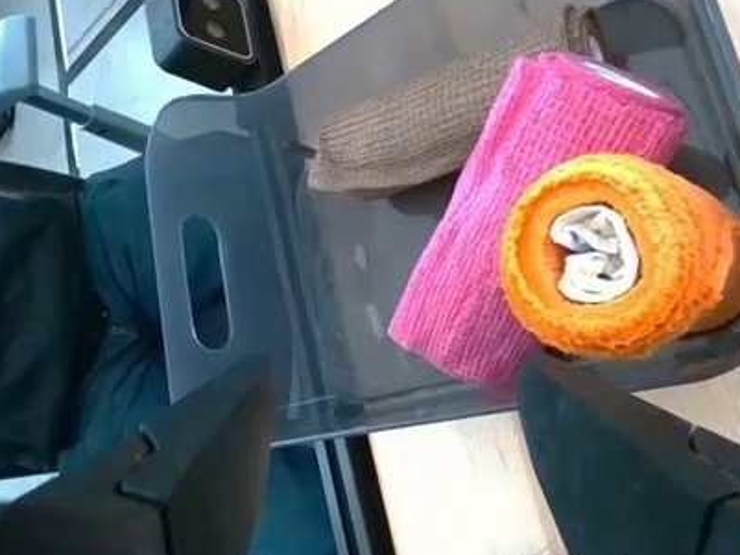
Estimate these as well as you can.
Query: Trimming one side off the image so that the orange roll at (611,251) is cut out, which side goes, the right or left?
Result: right
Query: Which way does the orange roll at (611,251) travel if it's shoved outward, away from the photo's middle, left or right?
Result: right
